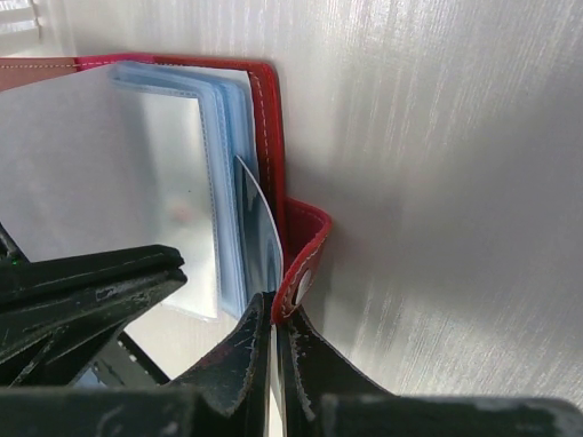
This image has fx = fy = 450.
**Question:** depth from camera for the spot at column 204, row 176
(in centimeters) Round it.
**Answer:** 16 cm

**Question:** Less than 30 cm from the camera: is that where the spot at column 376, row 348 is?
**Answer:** yes

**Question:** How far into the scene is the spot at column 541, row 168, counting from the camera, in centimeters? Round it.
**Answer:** 9 cm

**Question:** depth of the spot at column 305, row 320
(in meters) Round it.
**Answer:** 0.11 m

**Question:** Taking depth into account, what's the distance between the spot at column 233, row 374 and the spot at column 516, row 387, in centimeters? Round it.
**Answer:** 8 cm

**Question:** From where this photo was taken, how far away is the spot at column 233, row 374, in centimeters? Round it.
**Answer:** 8 cm

